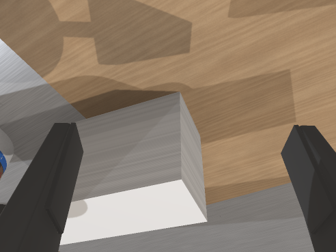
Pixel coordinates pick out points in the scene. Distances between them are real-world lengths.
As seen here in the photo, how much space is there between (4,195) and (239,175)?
9.37 inches

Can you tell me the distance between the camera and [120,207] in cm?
17.0

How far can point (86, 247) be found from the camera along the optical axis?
0.387 m

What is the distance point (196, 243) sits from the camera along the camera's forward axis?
37.3 centimetres

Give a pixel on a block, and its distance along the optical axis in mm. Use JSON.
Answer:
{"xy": [137, 172], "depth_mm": 162}

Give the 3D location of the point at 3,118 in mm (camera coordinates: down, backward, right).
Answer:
(-6, -220, -125)

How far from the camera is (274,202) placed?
0.299 meters

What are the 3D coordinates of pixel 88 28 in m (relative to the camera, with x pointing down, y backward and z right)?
(-0.056, -0.167, -0.046)

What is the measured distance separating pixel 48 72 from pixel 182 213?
124 mm

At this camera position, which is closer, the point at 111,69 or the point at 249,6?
the point at 249,6

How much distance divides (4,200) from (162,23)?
26.1 centimetres

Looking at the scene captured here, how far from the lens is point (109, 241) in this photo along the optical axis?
37.4 cm

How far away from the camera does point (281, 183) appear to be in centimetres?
27.4

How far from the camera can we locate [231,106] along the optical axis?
207 millimetres

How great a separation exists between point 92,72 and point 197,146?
0.289 ft

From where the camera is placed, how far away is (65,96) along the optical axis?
0.203 meters
